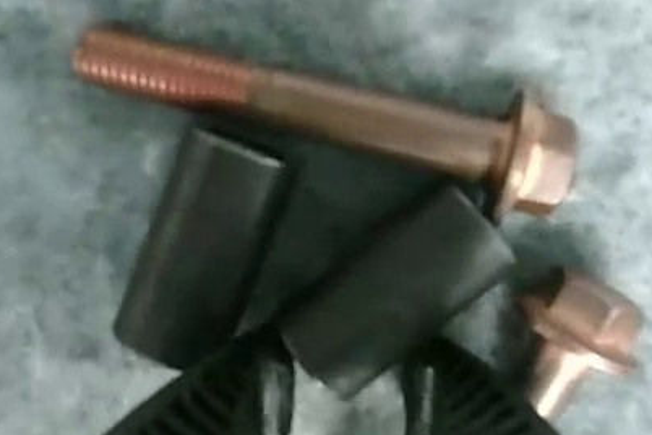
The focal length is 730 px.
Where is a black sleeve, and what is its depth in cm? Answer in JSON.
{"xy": [393, 289], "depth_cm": 11.6}
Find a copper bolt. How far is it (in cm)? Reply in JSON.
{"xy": [331, 116], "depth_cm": 11.5}
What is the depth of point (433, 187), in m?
0.128
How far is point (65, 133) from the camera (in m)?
0.125
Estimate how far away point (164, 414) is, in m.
0.099
